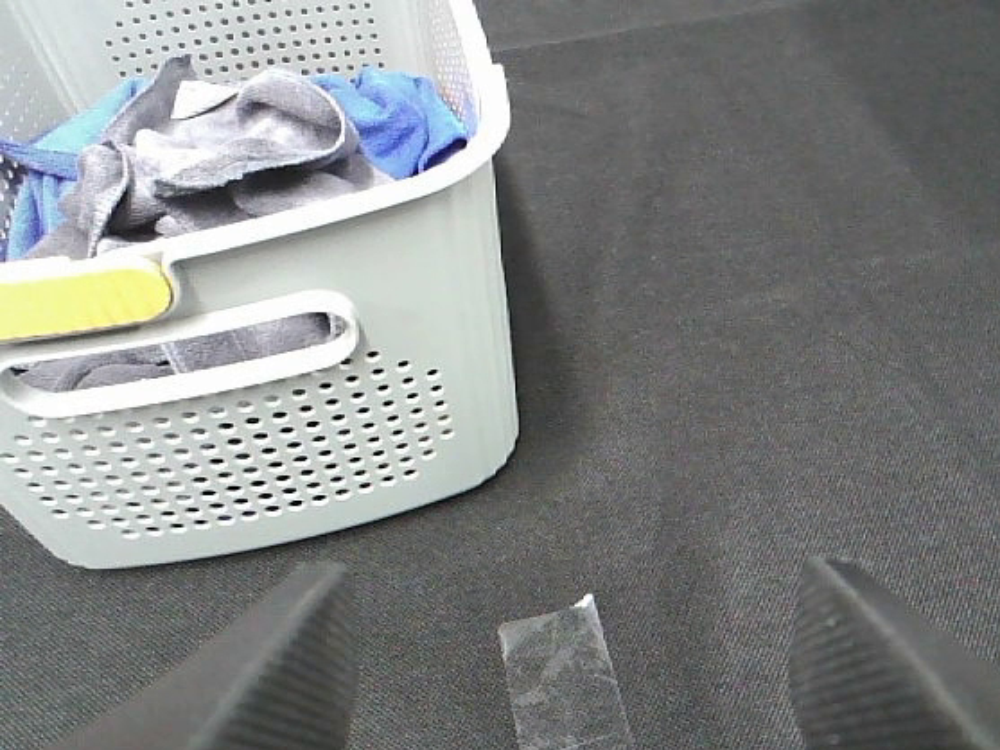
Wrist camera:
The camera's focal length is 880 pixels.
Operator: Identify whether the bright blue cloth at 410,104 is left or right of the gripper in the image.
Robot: left
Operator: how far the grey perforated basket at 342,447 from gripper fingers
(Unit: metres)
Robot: 0.27 m
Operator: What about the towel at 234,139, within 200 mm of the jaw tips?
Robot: nope
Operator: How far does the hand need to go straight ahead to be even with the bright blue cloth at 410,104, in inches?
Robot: 17 in
